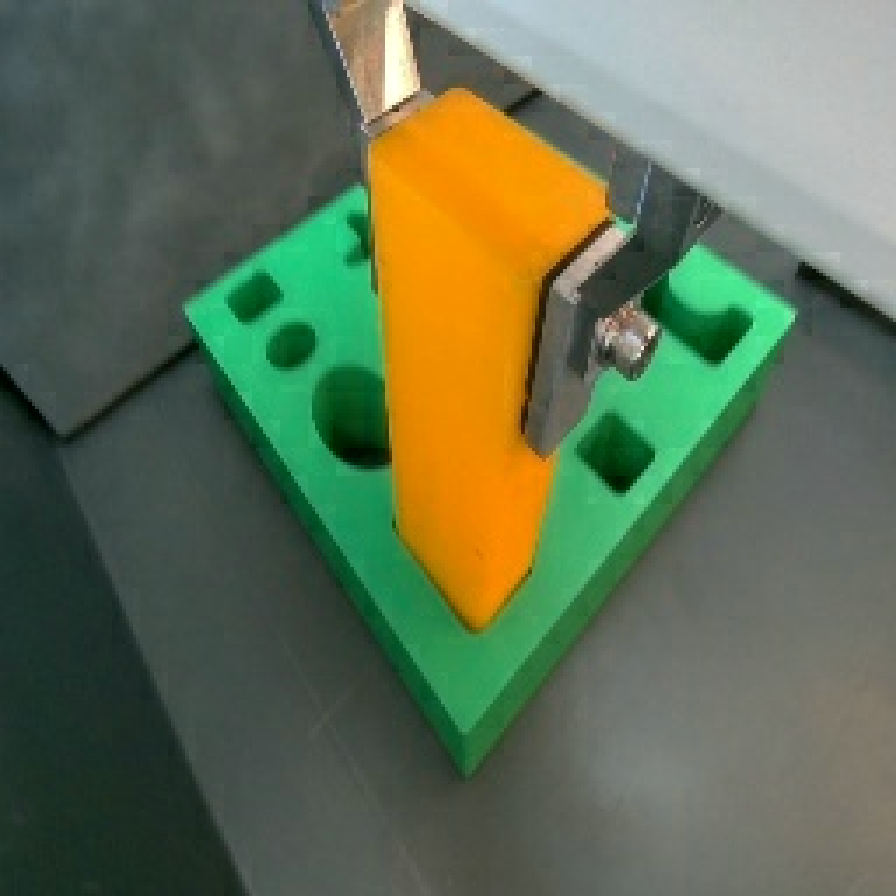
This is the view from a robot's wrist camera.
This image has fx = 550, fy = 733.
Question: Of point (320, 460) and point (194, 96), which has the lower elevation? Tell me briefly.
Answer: It's point (320, 460).

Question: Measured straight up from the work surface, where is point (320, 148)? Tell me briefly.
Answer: Its height is 1.5 inches.

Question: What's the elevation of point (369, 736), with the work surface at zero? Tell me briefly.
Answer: Its height is 0.0 inches.

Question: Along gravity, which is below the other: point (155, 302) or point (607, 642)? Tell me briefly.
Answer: It's point (607, 642).

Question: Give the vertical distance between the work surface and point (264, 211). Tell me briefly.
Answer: Its height is 1.1 inches.

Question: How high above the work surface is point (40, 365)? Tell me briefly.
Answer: It's 1.2 inches up.

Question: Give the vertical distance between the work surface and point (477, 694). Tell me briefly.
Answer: It's 1.9 inches up.

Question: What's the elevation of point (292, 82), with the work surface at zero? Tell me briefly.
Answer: Its height is 2.6 inches.

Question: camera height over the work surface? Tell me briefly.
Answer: The camera is at 9.7 inches.

